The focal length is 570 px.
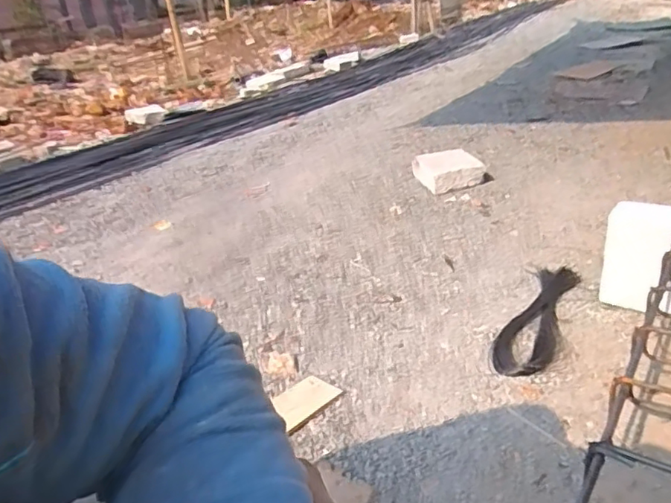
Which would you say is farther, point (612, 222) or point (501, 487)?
point (612, 222)

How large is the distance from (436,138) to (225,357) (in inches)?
94.64

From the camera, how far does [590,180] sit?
1.873 meters

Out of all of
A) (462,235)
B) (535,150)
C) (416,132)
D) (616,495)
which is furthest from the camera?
(416,132)

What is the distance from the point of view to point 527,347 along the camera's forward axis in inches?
42.78

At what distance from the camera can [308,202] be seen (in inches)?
78.80

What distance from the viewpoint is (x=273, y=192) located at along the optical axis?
2.075m

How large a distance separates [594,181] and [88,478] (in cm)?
190.5

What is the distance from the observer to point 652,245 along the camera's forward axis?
1.134m

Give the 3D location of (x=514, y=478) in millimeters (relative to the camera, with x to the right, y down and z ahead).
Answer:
(259, 328, 821)

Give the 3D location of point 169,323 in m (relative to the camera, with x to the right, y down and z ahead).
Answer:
(-0.083, 0.036, 0.285)

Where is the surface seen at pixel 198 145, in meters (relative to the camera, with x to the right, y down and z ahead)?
(-0.679, -0.525, 2.812)

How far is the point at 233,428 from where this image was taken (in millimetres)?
265

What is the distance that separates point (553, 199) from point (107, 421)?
174.9cm

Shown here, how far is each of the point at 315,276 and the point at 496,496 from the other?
764 millimetres

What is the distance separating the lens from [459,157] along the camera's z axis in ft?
6.459

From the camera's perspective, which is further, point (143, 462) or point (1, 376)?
point (143, 462)

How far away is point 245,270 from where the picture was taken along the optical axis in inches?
60.02

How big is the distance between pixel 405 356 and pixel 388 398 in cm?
13.0

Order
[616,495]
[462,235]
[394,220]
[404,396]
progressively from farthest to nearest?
[394,220], [462,235], [404,396], [616,495]

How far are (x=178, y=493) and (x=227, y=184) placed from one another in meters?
2.105

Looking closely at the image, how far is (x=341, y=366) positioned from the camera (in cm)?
110.4
